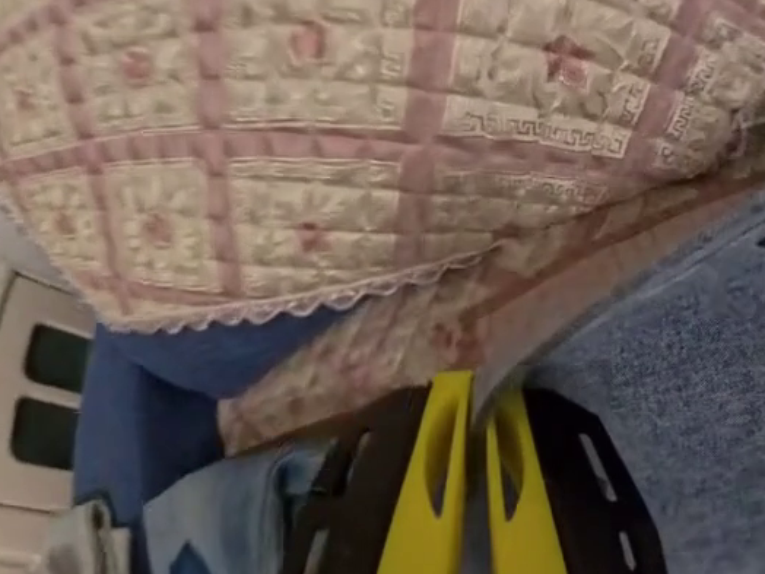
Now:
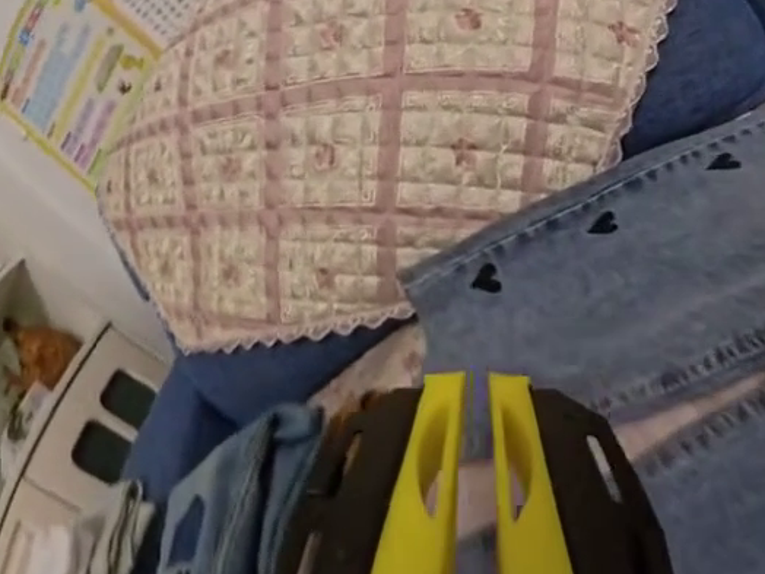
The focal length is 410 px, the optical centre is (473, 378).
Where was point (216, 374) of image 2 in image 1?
[159, 352]
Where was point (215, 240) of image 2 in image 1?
[126, 181]
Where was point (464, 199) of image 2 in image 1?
[550, 131]
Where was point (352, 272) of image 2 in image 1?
[355, 228]
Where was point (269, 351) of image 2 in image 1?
[231, 330]
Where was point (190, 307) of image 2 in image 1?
[107, 273]
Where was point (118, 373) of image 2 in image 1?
[38, 328]
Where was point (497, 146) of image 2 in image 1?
[615, 60]
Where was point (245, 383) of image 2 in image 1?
[200, 358]
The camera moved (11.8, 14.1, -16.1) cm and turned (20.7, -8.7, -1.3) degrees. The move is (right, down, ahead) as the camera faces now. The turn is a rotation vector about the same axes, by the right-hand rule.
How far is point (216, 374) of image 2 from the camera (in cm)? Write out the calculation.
Same point in image 1: (159, 352)
Lens distortion: too large to triangulate
Estimated depth ≈ 66.1 cm
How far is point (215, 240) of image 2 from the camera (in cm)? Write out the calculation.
Same point in image 1: (126, 181)
Lens distortion: too large to triangulate
Estimated depth ≈ 55.8 cm
